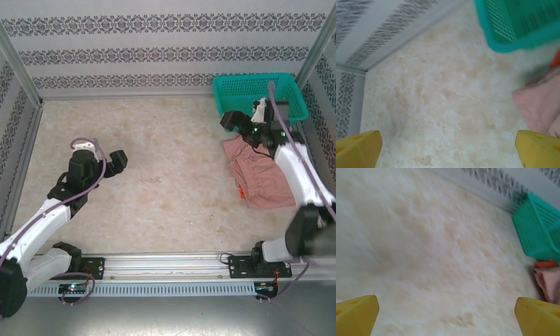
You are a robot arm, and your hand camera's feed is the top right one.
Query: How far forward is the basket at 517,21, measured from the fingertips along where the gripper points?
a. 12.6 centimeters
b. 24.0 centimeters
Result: b.
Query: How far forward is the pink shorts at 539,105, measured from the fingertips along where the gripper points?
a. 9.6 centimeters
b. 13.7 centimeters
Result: a.
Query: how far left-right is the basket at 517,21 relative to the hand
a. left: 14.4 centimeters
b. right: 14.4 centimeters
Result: b.
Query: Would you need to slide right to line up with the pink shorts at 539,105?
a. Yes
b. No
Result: a.
